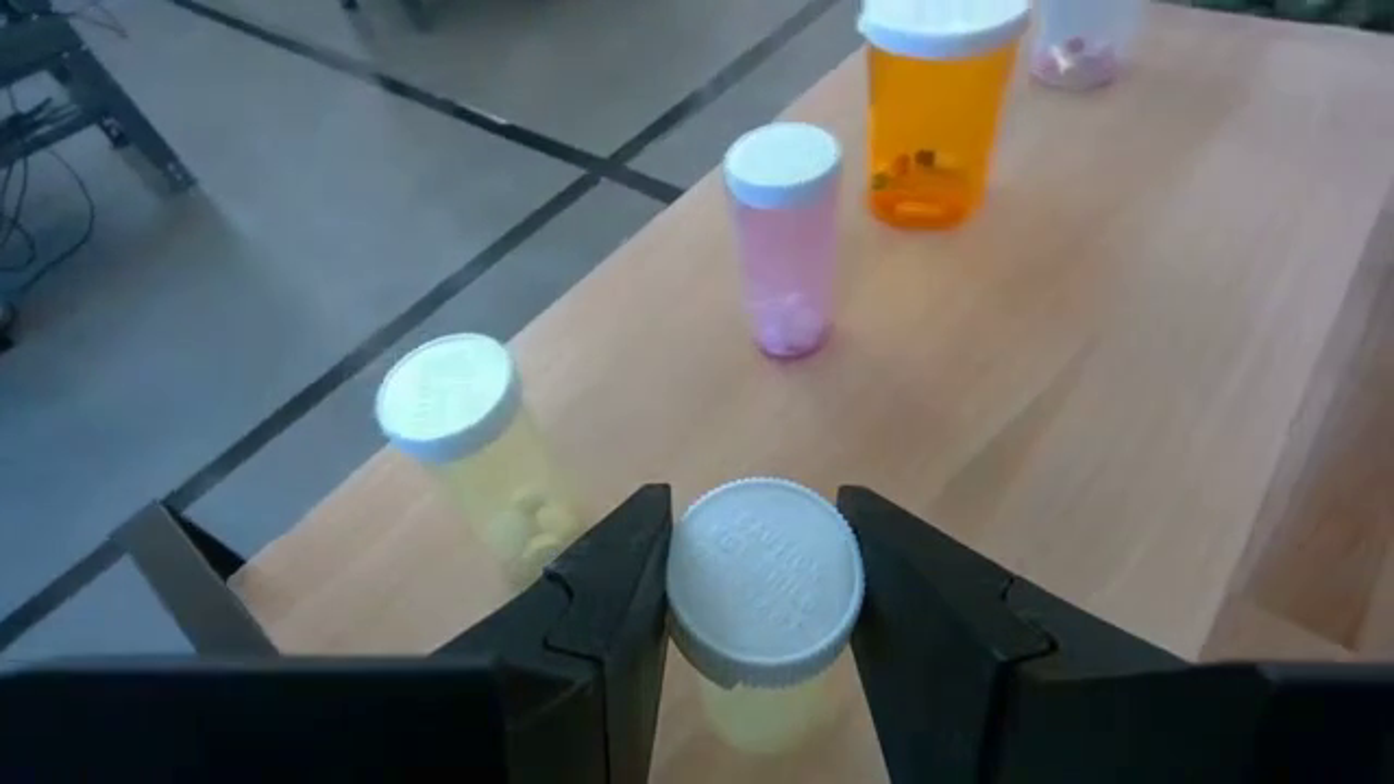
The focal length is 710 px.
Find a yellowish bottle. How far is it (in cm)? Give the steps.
Pixel: (767, 584)
Edge pixels: (674, 617), (854, 617)
Size in the image = 854 − 674 = 180 px
Actual size ≈ 2.3 cm
Distance = focal length × actual size / size in the image = 710 × 2.3 / 180 = 9.1 cm
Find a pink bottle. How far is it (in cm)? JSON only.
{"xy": [780, 166], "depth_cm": 16.5}
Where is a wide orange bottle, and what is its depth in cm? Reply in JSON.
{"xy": [942, 42], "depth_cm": 18.5}
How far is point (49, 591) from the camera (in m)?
1.404
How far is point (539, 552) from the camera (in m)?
0.164
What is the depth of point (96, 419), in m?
1.707
